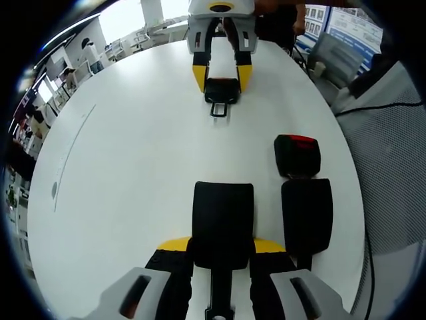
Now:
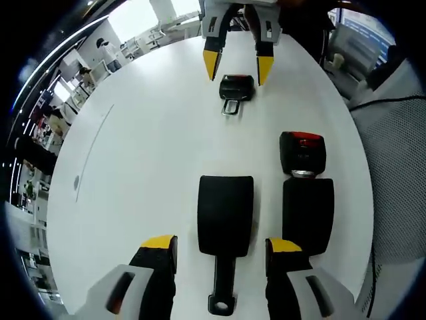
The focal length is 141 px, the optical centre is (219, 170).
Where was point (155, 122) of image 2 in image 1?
[137, 126]
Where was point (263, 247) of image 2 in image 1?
hidden
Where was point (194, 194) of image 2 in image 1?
[185, 202]
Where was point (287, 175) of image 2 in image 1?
[284, 178]
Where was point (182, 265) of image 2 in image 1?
hidden
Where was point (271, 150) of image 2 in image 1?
[263, 152]
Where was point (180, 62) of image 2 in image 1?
[164, 65]
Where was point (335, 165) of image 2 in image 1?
[326, 166]
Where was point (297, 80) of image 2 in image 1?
[283, 84]
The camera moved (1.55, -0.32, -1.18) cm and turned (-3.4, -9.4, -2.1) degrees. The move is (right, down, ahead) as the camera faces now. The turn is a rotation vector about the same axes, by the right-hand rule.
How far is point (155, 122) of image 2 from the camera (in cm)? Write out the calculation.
Match in image 1: (137, 126)
Lens distortion: too large to triangulate
Depth by eye ≈ 20.8 cm
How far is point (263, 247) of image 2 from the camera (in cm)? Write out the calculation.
Match in image 1: hidden, so can't triangulate
Depth by eye ≈ 12.3 cm
